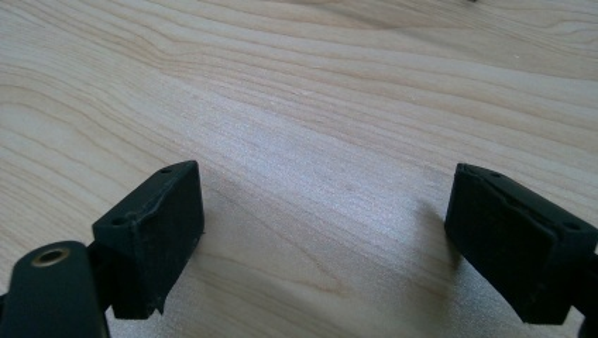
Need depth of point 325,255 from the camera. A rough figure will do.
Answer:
About 96mm.
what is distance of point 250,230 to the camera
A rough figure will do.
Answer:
About 100mm.
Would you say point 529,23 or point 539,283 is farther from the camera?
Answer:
Point 529,23.
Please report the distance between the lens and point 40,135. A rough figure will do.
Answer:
About 117mm.
